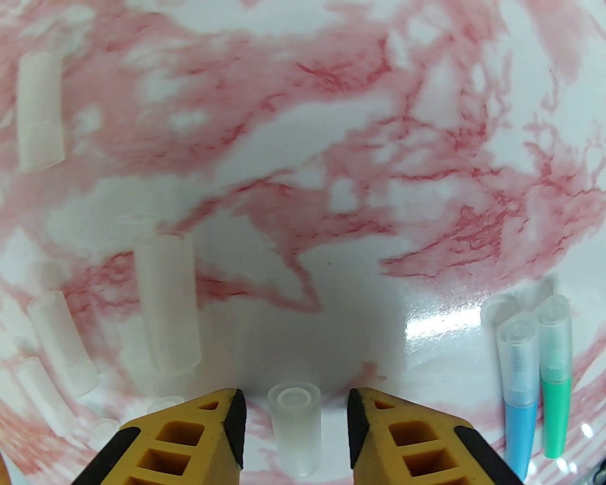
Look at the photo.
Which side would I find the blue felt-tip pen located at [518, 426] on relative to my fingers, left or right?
Right.
